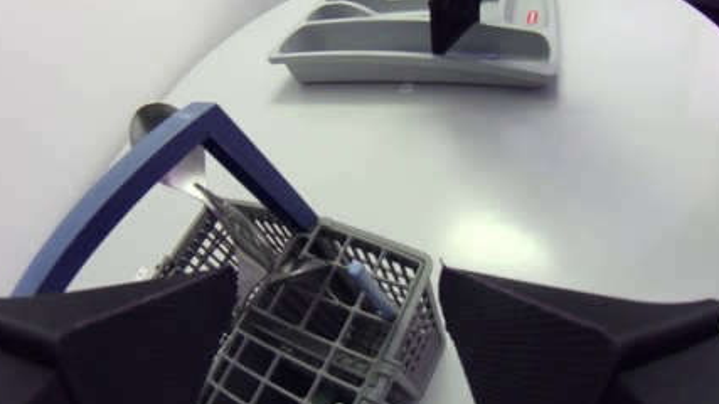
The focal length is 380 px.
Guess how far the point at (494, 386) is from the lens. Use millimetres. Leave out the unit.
78

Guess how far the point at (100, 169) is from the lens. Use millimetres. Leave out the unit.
569

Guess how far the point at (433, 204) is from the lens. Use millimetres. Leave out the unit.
326

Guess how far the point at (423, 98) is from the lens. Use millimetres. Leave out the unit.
413

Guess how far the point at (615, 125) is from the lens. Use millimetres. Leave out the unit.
309

